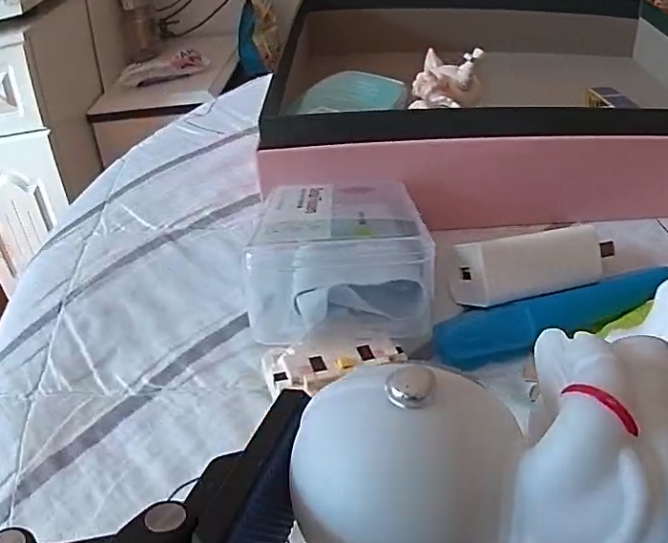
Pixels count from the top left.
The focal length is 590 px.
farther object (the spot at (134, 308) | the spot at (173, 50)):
the spot at (173, 50)
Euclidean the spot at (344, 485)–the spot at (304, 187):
16.8 cm
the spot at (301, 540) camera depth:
15.3 cm
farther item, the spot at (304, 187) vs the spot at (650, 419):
the spot at (304, 187)
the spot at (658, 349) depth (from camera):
9.2 cm
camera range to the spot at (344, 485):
8.7 cm
